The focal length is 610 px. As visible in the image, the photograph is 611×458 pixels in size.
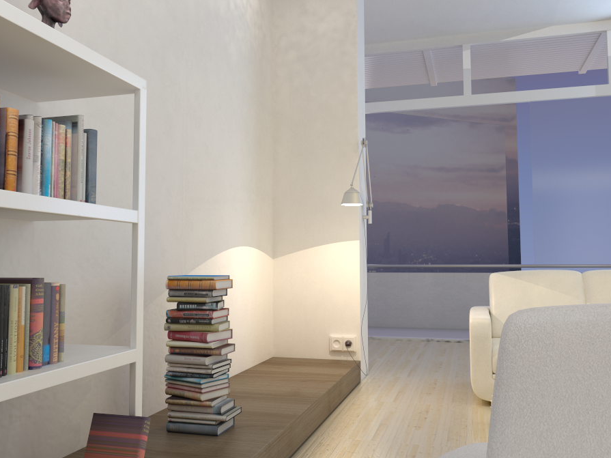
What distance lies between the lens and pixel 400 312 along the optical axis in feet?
27.2

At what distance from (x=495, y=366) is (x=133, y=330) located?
2628 millimetres

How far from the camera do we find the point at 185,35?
11.3ft

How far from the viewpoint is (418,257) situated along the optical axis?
12.6 metres

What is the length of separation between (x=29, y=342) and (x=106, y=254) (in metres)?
1.05

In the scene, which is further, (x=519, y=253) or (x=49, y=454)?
(x=519, y=253)

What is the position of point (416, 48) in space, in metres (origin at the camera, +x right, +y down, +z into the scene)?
(1.33, -2.17, 7.27)

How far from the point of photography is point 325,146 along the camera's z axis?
484cm

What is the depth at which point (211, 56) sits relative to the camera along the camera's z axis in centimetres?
378

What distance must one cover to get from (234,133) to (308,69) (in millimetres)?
1129

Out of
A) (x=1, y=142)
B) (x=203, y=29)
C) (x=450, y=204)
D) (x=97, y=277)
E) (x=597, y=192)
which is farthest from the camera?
(x=450, y=204)

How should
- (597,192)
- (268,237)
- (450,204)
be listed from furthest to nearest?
(450,204)
(597,192)
(268,237)

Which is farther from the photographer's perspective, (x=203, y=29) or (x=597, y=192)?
(x=597, y=192)

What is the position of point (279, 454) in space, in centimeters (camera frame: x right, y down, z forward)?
(-11, 100, 269)

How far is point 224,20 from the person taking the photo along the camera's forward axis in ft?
13.1

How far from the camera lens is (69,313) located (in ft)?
7.88

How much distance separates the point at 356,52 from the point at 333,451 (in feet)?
10.2

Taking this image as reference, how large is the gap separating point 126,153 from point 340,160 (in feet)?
7.50

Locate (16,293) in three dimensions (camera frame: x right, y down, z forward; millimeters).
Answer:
(-757, 170, 1573)

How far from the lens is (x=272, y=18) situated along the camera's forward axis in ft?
16.5

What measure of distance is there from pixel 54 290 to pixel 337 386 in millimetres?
2473

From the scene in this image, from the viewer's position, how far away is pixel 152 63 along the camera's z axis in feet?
10.1
